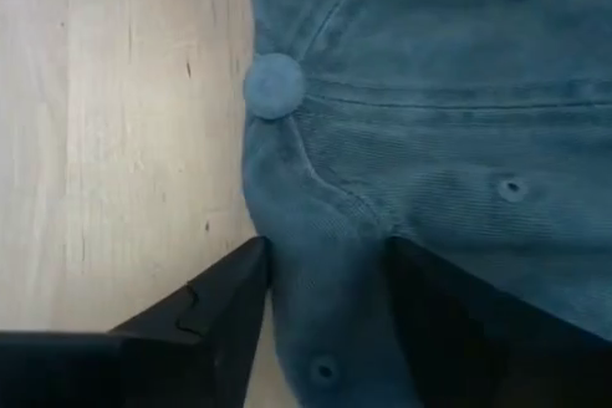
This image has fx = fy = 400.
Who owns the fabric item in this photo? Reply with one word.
Unknown
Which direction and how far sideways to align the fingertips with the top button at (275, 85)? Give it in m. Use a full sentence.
The side offset from the fingertips to the top button at (275, 85) works out to 0.014 m left.
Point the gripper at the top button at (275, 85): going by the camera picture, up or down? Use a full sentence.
To be aimed dead at the top button at (275, 85), I should move in my camera view up.
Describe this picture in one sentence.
Two black gripper fingers are at a blue-green fabric item, which looks like a cap with a round covered button and stitched eyelets, on a light wooden surface.
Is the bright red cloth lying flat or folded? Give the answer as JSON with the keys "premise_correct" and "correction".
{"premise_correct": false, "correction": "The cloth is not bright red; it is blue-green."}
